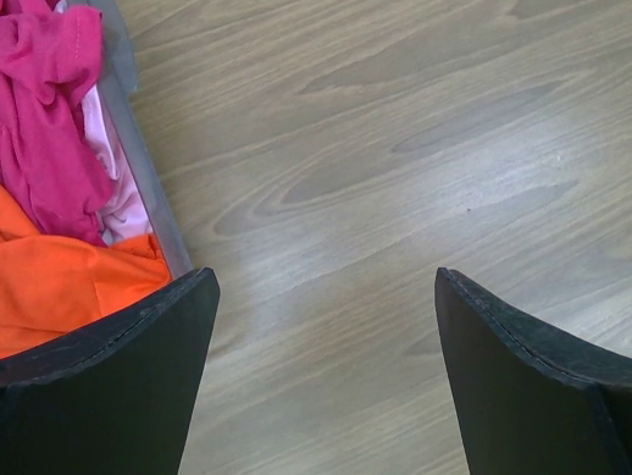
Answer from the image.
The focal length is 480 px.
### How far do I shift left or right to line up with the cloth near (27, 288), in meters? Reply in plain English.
Taken left-right from the claw, the cloth near (27, 288) is located 0.193 meters to the left.

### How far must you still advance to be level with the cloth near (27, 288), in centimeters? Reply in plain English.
The forward distance from the fingertips along the gripper's pointing direction to the cloth near (27, 288) is 7.6 centimeters.

